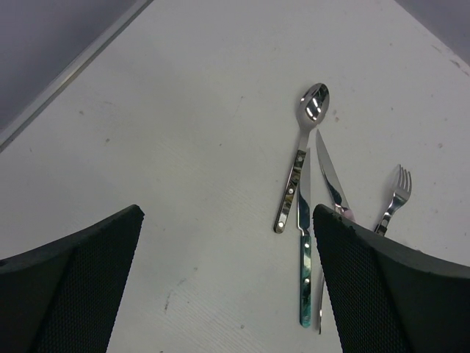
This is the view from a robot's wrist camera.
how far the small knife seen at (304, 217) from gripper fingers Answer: 25.6 cm.
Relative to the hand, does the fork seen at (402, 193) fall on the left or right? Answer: Right, that's it.
